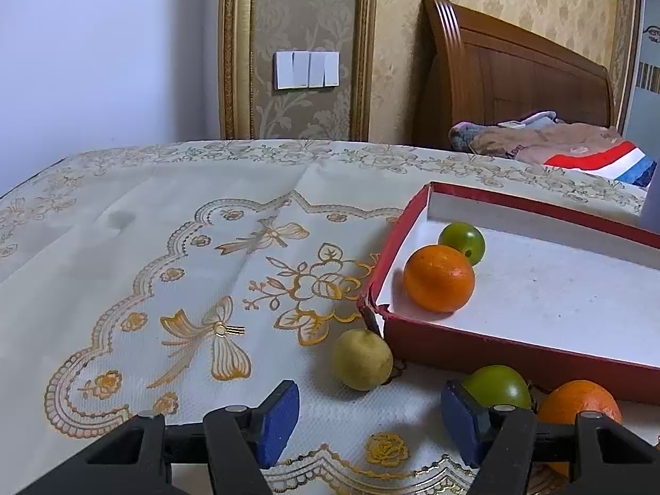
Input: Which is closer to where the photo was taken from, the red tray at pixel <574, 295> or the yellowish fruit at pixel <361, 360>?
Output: yellowish fruit
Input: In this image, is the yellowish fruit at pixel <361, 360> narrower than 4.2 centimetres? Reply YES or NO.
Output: YES
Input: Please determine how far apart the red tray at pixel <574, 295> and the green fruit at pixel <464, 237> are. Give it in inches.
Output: 3.8
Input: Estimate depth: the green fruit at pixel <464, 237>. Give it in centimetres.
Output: 27.2
